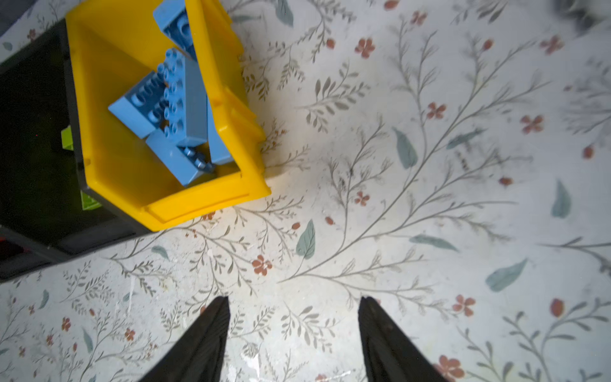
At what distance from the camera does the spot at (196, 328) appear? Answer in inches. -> 2.9 inches
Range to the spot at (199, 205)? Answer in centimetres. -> 18.5 centimetres
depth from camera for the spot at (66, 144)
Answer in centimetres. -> 23.4 centimetres
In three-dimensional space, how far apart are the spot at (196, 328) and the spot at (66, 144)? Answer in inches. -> 11.2 inches
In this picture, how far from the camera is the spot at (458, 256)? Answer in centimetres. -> 16.4 centimetres
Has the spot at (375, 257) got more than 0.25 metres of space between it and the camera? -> No
